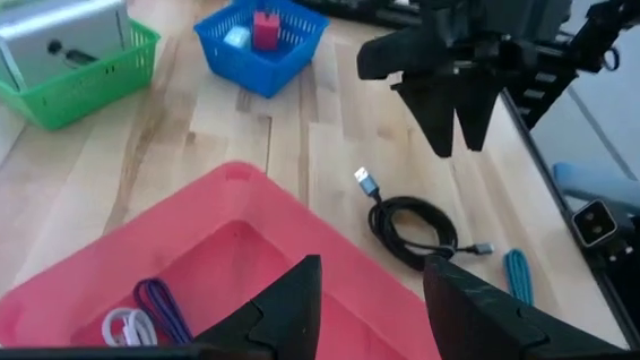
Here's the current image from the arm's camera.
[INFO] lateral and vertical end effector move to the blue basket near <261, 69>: 10.3 centimeters to the left and 6.1 centimeters up
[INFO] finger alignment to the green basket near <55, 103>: 27.3 centimeters to the left and 3.1 centimeters up
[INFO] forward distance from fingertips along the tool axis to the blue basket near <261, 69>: 35.0 centimeters
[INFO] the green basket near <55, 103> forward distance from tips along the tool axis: 24.7 centimeters
